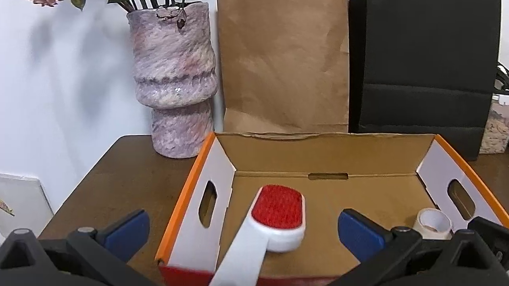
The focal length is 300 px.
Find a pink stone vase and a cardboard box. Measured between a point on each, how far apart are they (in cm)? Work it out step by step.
Pink stone vase: at (174, 57), depth: about 39.0 cm
Cardboard box: at (388, 177), depth: about 40.0 cm
Difference in the image plane: about 35.3 cm
Depth difference = 40.0 - 39.0 = 1.0 cm
Total distance = sqrt(difference in the image plane^2 + depth difference^2) = sqrt(35.3^2 + 1.0^2) = 35.3 cm
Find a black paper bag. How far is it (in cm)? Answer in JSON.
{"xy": [423, 18], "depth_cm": 34.5}
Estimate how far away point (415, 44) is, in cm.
36.2
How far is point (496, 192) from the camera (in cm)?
33.5
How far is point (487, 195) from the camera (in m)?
0.238
